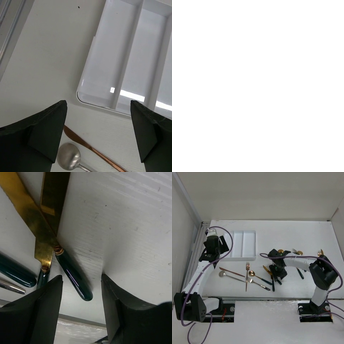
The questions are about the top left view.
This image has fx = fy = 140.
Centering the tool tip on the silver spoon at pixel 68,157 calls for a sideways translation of 0.065 m left.
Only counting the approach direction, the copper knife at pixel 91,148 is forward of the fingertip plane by 0.005 m.
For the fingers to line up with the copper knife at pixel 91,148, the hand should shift 0.019 m left.
